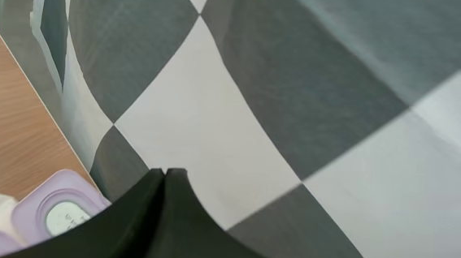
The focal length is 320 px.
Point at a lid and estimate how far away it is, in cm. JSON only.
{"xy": [63, 211], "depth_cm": 26.7}
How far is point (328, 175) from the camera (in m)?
0.19
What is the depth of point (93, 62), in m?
0.35
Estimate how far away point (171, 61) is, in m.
0.28
